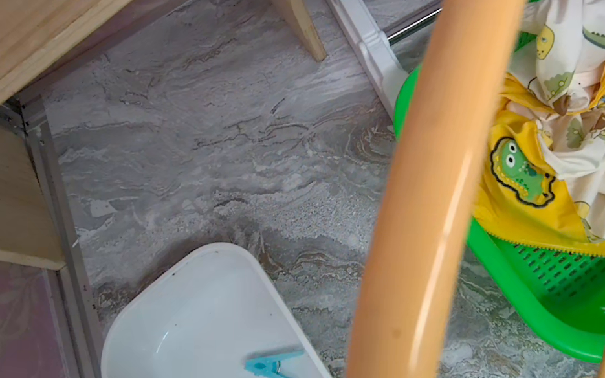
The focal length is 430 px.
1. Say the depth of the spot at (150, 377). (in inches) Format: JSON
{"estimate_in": 17.5}
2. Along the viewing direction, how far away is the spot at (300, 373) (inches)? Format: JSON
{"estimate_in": 16.3}
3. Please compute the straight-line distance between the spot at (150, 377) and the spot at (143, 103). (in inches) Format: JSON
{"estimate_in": 12.2}
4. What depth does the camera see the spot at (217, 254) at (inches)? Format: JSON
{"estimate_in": 16.6}
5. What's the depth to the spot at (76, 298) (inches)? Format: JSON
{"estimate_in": 21.1}
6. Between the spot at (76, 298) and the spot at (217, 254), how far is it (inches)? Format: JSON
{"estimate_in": 8.6}
